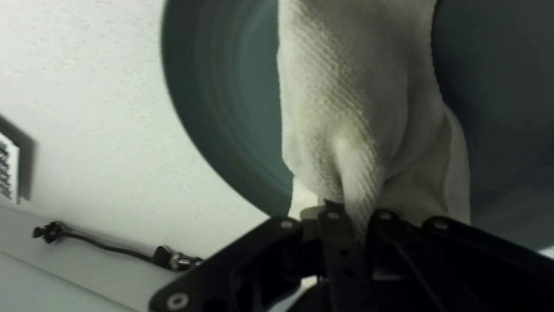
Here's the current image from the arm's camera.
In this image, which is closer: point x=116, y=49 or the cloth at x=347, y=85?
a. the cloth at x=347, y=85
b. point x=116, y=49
a.
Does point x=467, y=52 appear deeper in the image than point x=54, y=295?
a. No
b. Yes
a.
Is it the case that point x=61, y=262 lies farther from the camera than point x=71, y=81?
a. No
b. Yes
b.
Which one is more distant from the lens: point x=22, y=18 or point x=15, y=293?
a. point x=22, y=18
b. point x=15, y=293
b.
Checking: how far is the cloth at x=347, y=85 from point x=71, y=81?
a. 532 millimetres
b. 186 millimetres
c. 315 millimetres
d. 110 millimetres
c.
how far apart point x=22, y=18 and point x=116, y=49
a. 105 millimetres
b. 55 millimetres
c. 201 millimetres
a.
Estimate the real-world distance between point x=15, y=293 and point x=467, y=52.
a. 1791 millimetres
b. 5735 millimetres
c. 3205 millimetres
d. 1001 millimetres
d.
